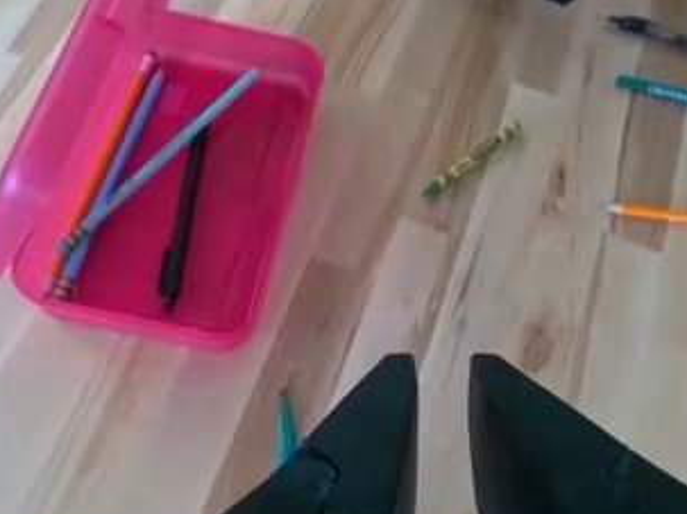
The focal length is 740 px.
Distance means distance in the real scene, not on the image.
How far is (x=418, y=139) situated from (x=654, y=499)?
46.6 centimetres

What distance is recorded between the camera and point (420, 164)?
506 mm

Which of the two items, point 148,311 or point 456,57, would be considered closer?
point 148,311

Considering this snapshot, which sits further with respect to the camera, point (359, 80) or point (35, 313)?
point (359, 80)

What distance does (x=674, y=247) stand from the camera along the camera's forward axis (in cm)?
49.5

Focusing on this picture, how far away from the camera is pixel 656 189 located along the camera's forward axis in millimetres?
515

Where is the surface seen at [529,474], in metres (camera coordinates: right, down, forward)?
(0.019, 0.022, 0.074)

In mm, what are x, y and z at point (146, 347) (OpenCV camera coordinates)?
(-114, 53, 432)

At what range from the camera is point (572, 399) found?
439 mm

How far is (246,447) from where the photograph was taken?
1.349 ft

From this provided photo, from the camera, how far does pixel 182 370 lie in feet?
1.403

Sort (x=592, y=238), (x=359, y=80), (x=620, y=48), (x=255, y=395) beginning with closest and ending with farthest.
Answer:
(x=255, y=395) < (x=592, y=238) < (x=359, y=80) < (x=620, y=48)

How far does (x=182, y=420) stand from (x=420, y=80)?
0.293m

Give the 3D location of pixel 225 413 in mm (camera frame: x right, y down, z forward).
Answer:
(-66, 89, 419)

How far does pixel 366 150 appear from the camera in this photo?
20.00 inches

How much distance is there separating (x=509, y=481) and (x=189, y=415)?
356 mm

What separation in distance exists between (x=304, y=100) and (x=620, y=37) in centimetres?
26.6

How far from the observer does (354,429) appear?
0.262ft

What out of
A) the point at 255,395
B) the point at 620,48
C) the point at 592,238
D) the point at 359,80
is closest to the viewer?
the point at 255,395

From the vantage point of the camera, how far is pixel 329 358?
1.439 feet

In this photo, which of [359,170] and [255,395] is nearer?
[255,395]

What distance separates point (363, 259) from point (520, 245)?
10.6 cm

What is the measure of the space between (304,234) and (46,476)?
0.665 feet
